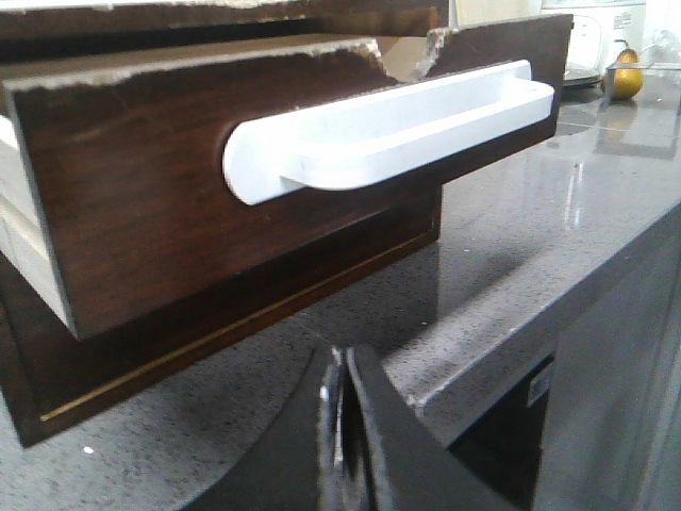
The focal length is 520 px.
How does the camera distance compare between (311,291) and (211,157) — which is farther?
(311,291)

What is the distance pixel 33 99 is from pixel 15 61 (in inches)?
4.76

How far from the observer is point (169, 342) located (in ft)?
1.025

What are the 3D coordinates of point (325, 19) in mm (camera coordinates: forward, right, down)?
(348, -10, -141)

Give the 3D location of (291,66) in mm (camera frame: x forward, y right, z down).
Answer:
(185, -18, -59)

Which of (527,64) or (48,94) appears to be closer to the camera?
(48,94)

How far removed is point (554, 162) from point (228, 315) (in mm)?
491

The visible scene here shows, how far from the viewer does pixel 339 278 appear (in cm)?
39.5

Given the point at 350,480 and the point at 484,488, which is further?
the point at 350,480

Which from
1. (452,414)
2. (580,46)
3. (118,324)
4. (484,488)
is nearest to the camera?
(484,488)

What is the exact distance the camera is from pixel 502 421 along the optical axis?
0.367 metres

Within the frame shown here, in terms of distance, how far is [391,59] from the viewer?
0.424 m

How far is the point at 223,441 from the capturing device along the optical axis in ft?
0.897

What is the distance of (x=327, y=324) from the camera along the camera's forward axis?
1.190 feet

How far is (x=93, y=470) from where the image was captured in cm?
26.1

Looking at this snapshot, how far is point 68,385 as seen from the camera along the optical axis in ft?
0.910

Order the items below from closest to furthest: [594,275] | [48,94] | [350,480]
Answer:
[350,480] < [48,94] < [594,275]

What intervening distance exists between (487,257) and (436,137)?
0.260 meters

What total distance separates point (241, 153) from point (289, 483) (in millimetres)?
128

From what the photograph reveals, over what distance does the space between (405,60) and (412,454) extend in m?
0.382

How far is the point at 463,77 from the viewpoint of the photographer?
25.5 cm

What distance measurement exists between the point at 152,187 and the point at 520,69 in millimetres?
213

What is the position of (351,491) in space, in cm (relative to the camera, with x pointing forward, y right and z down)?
(9.5, 0.2, 4.6)
